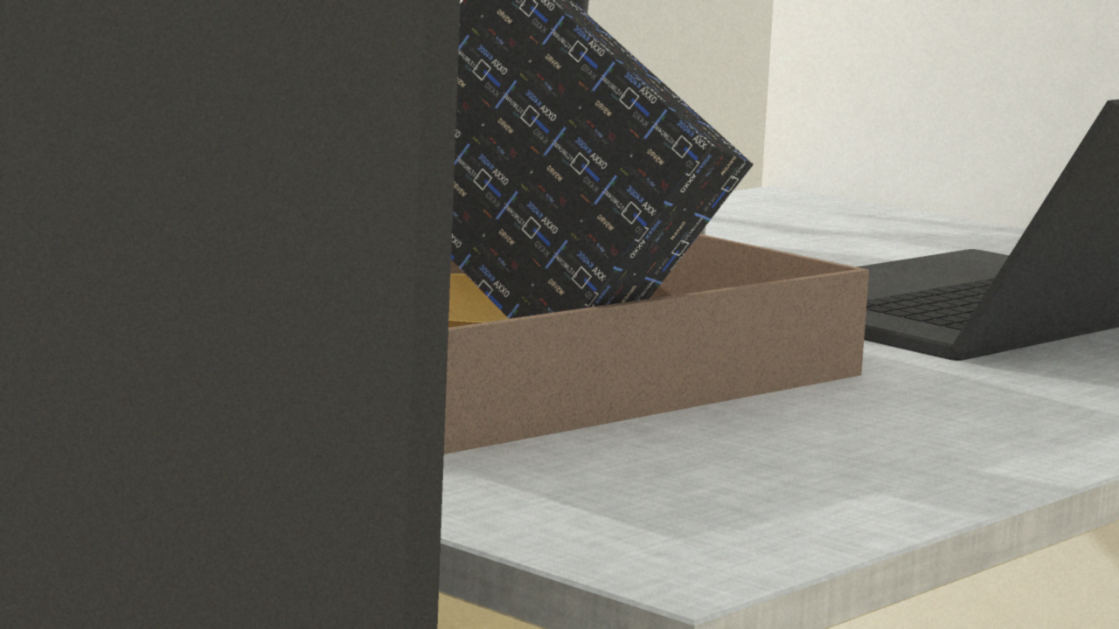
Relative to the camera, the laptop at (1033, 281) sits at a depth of 171 centimeters.
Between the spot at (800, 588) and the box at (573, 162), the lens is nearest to the spot at (800, 588).
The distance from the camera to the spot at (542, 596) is 120 centimeters.
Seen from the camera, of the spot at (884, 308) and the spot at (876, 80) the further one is the spot at (876, 80).
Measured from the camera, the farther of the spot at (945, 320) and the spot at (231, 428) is the spot at (945, 320).
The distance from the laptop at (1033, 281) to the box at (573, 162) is 40 centimeters.
